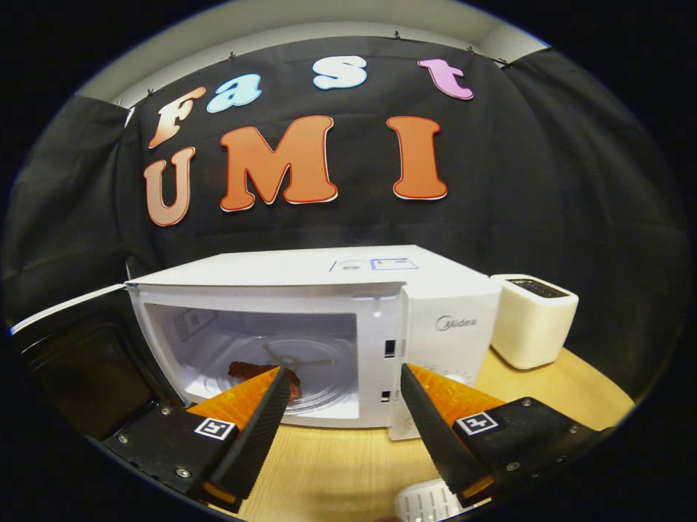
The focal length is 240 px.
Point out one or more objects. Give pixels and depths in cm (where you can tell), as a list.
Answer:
- wooden table [338, 464]
- cream box-shaped appliance [531, 319]: 28.4 cm
- glass turntable [316, 387]
- white microwave [433, 290]: 15.3 cm

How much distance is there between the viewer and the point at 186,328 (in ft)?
1.007

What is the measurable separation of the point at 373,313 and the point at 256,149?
0.627m

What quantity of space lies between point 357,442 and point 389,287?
0.242 metres

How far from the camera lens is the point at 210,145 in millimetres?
560

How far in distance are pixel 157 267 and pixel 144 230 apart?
16.5 centimetres

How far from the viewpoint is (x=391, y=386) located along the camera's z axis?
19.7 cm

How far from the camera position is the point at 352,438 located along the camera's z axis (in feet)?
0.716

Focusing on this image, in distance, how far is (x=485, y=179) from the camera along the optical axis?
0.566m

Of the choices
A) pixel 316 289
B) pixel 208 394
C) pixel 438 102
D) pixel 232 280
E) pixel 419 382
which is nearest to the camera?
pixel 419 382

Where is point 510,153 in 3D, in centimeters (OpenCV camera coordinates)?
(53.2, -40.3, 54.7)

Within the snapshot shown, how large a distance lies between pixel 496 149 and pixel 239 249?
0.867 meters

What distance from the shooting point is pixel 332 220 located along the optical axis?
59.3 centimetres

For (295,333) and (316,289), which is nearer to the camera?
(316,289)

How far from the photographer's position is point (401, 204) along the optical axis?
583mm

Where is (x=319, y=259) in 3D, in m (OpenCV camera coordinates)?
(-0.039, -0.002, 0.311)

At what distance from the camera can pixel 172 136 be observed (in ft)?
1.789

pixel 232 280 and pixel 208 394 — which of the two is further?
pixel 208 394
